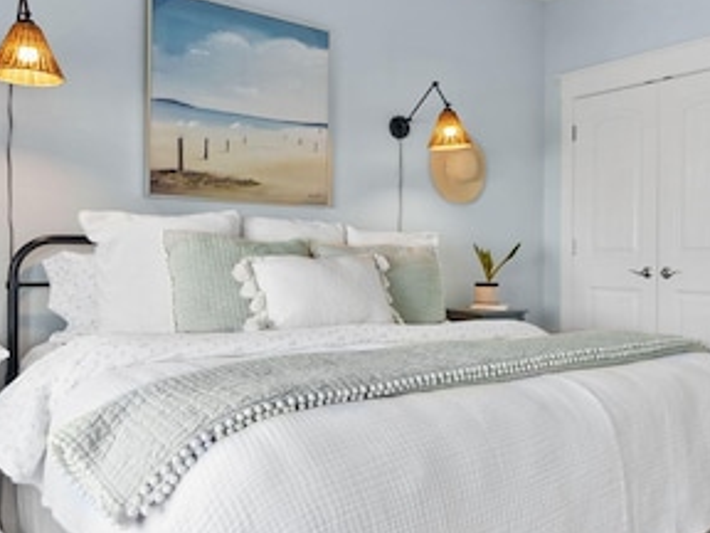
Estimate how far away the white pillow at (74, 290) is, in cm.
274.8
